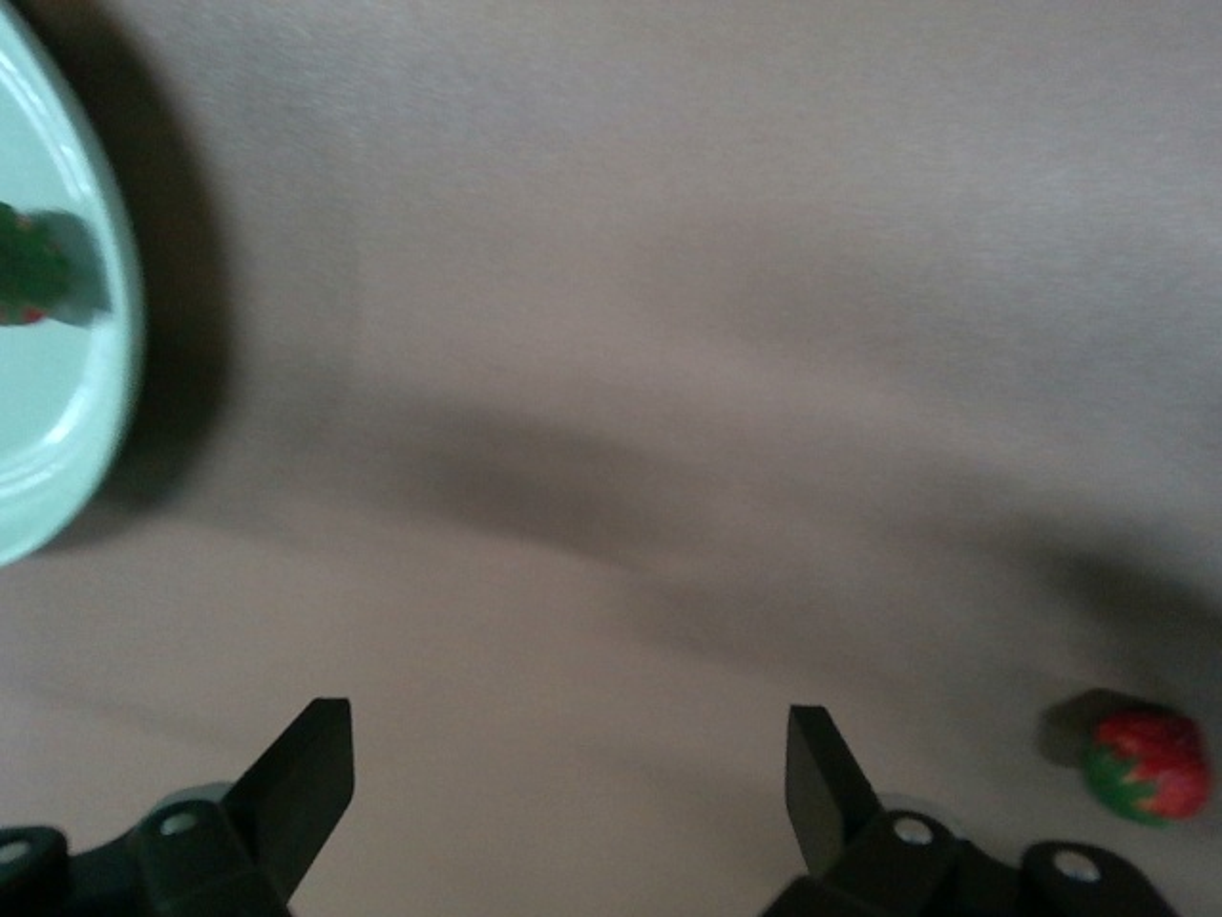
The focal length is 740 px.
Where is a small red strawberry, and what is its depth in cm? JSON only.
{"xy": [1148, 768], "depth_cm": 22.4}
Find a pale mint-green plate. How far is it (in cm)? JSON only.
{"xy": [69, 371], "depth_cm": 21.2}
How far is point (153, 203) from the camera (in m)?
0.20
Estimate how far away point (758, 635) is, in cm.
23.3
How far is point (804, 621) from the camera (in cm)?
23.0
